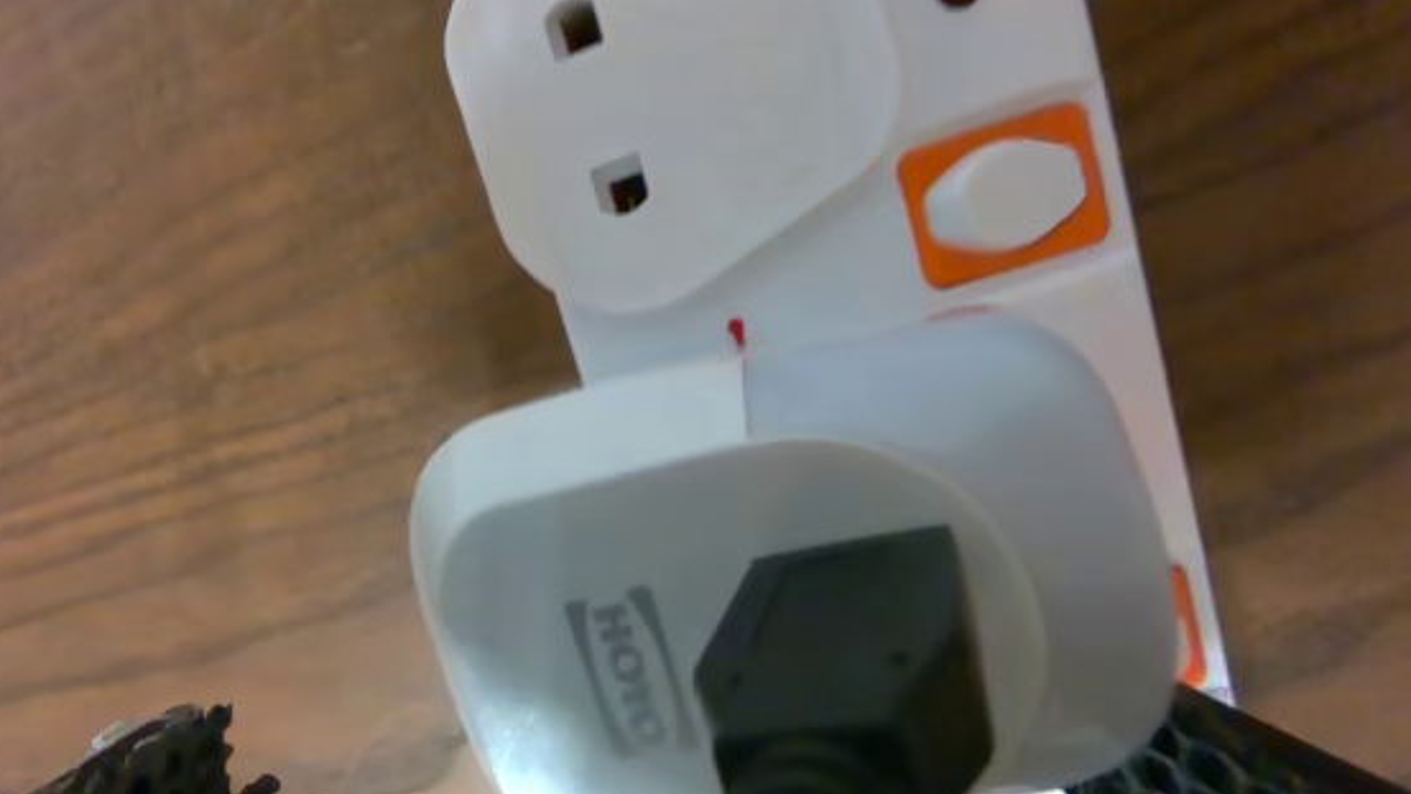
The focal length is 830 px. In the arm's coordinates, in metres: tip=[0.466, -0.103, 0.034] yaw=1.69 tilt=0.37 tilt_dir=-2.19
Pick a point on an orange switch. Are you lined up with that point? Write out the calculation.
Orange switch: at (1011, 200)
Spot straight below the gripper: (605, 752)
Gap right in the image ≈ 0.041 m
Gap up in the image ≈ 0.062 m
Image right, in the arm's axes = (cos(yaw), sin(yaw)) = (cos(1.69), sin(1.69)) = (-0.119, 0.993)
Image up, in the arm's axes = (-sin(yaw), cos(yaw)) = (-0.993, -0.119)
Move = gap right × image right + gap up × image up = 0.041 × (-0.119, 0.993) + 0.062 × (-0.993, -0.119) = (-0.066, 0.033) m
New position = tip + move = (0.466, -0.103) + (-0.066, 0.033) = (0.400, -0.070) m
Distance to move = √((-0.066)² + 0.033²) = 0.074 m
Lined up (within 0.02 m)? 0.074 ≥ 0.02, so no
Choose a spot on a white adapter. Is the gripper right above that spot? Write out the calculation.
White adapter: at (565, 568)
Spot straight below the gripper: (605, 752)
Gap right in the image ≈ 0.000 m
Gap up in the image ≈ 0.027 m
Image right, in the arm's axes = (cos(yaw), sin(yaw)) = (cos(1.69), sin(1.69)) = (-0.119, 0.993)
Image up, in the arm's axes = (-sin(yaw), cos(yaw)) = (-0.993, -0.119)
Move = gap right × image right + gap up × image up = 0.000 × (-0.119, 0.993) + 0.027 × (-0.993, -0.119) = (-0.027, -0.003) m
New position = tip + move = (0.466, -0.103) + (-0.027, -0.003) = (0.439, -0.106) m
Distance to move = √((-0.027)² + (-0.003)²) = 0.027 m
Lined up (within 0.02 m)? 0.027 ≥ 0.02, so no
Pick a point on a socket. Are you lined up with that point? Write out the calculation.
Socket: at (998, 95)
Spot straight below the gripper: (605, 752)
Gap right in the image ≈ 0.038 m
Gap up in the image ≈ 0.072 m
Image right, in the arm's axes = (cos(yaw), sin(yaw)) = (cos(1.69), sin(1.69)) = (-0.119, 0.993)
Image up, in the arm's axes = (-sin(yaw), cos(yaw)) = (-0.993, -0.119)
Move = gap right × image right + gap up × image up = 0.038 × (-0.119, 0.993) + 0.072 × (-0.993, -0.119) = (-0.076, 0.029) m
New position = tip + move = (0.466, -0.103) + (-0.076, 0.029) = (0.390, -0.074) m
Distance to move = √((-0.076)² + 0.029²) = 0.081 m
Lined up (within 0.02 m)? 0.081 ≥ 0.02, so no
